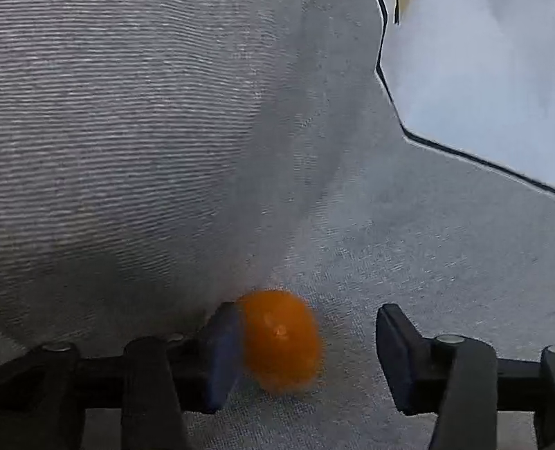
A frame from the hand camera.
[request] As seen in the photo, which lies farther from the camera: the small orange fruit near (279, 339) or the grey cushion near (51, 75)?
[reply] The small orange fruit.
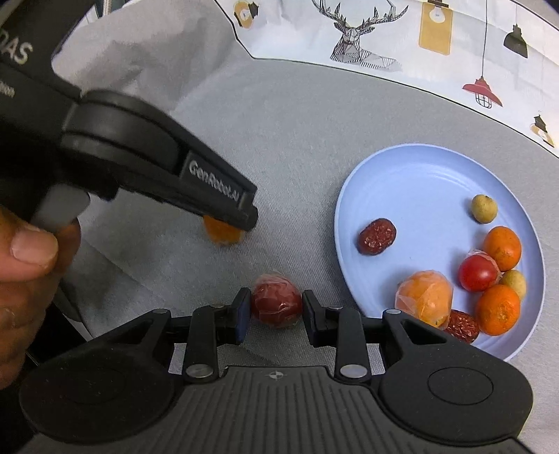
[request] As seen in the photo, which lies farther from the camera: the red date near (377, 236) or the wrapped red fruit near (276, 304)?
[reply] The red date.
